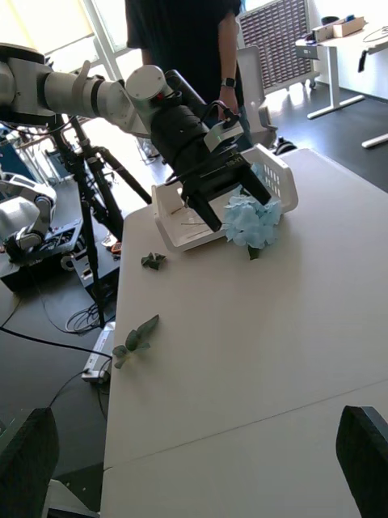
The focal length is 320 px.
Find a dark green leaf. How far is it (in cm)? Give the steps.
Pixel: (132, 341)
Endpoints: (127, 349), (137, 333)
Apparent size = sqrt((137 - 127)^2 + (349 - 333)^2) = 19 px
Actual size ≈ 3.7 cm
Depth = focal length * actual size / apparent size = 320 * 3.7 / 19 = 62.3 cm
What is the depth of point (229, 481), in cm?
41.9
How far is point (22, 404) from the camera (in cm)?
160.6
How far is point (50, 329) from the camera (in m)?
2.021
